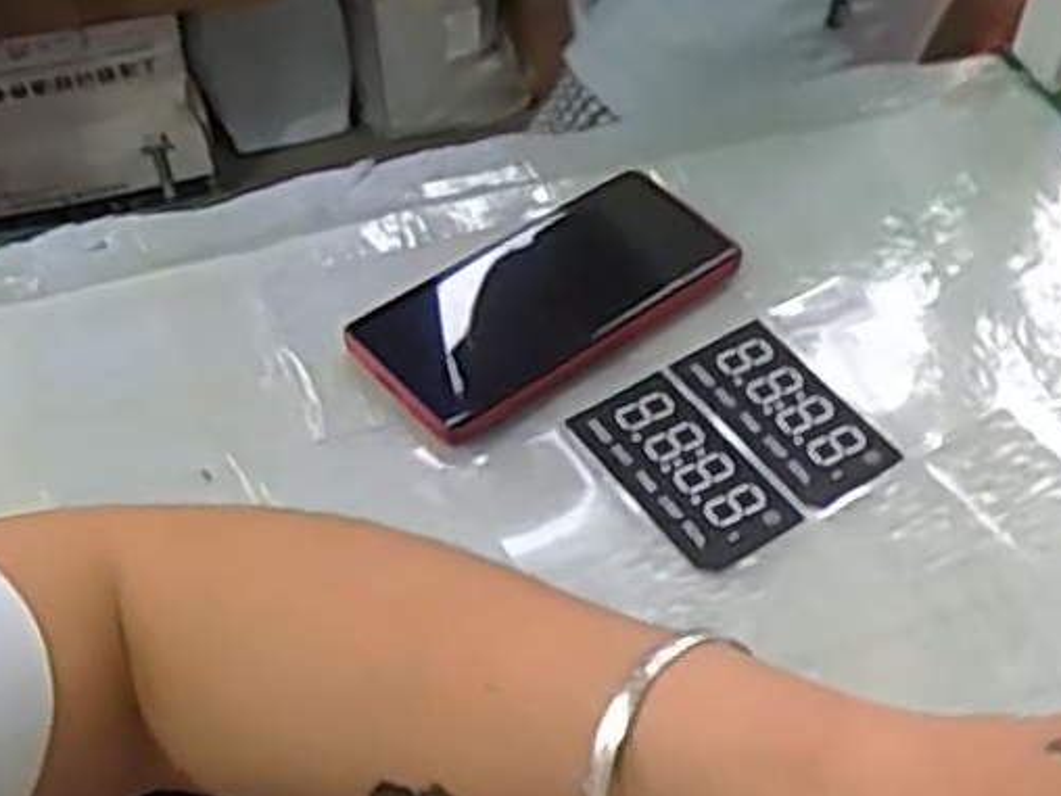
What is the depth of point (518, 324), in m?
0.576
